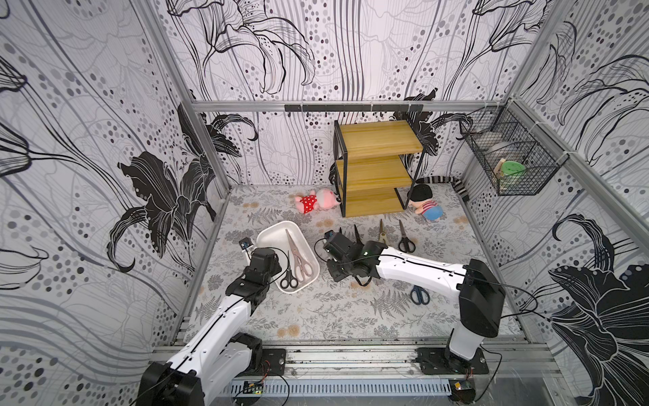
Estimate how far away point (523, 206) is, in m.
0.89
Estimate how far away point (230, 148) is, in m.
1.10
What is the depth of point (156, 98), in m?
0.78
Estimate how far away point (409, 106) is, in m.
0.93
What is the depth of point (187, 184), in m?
0.95
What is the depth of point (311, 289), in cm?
90.2
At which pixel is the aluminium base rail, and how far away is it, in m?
(507, 360), 0.750 m
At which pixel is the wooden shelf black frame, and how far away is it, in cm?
(377, 164), 109.3 cm
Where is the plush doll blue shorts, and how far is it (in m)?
(421, 195), 1.088 m
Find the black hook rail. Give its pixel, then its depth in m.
(287, 108), 0.920 m
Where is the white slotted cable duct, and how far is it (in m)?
(295, 387), 0.719 m
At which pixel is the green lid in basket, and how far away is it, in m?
(508, 167), 0.812 m
